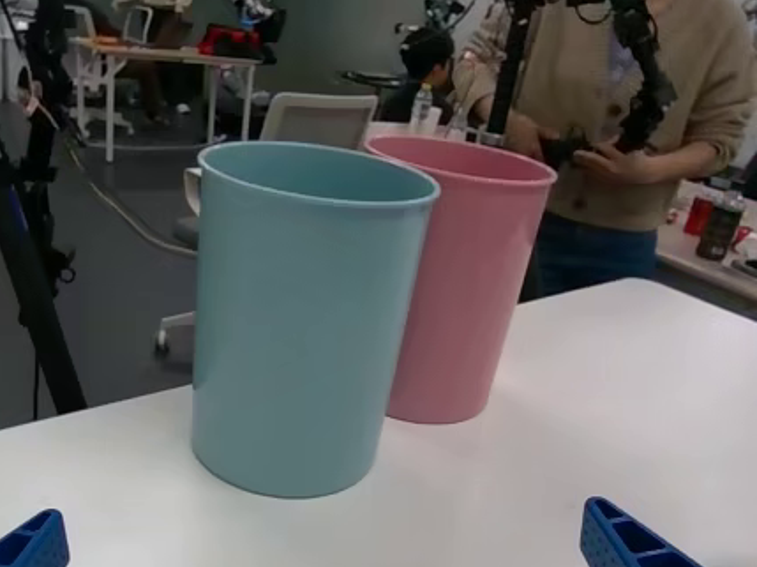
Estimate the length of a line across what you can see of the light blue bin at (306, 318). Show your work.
True span ≈ 13.3 cm
Opposite edges: (196, 316), (404, 323)
Apparent span = √((404 − 196)² + (323 − 316)²) = 208 px
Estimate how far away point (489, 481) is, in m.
0.52
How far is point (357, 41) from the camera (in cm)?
566.2
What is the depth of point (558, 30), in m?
1.32
